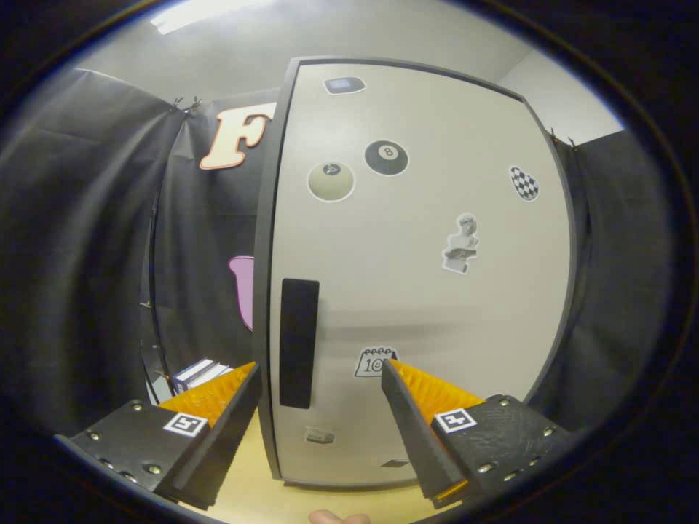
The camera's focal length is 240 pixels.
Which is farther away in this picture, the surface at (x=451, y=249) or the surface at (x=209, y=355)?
the surface at (x=209, y=355)

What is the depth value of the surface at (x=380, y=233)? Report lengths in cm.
roughly 24.2 centimetres

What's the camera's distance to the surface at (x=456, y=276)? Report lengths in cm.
roughly 24.5 centimetres

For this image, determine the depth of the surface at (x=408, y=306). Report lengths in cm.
roughly 24.3 centimetres

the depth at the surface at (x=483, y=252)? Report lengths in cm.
roughly 24.7 centimetres

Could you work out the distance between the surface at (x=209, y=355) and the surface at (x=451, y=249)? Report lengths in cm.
roughly 82.4 centimetres

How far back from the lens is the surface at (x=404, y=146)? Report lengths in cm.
roughly 24.4 centimetres

